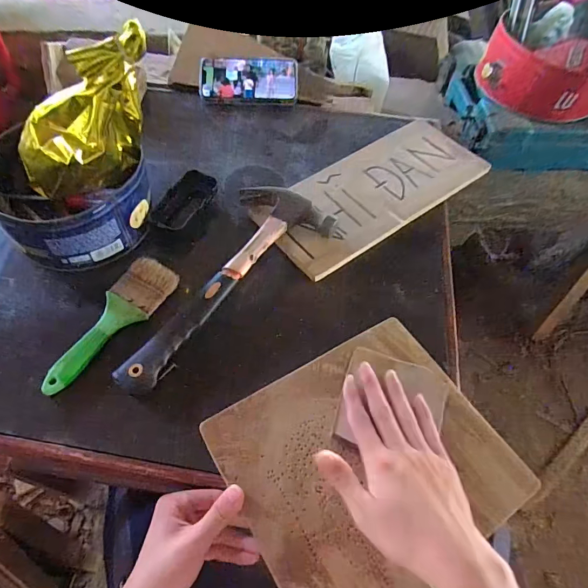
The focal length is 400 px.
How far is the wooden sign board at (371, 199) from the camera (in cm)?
56.9
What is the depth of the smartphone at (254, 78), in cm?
67.0
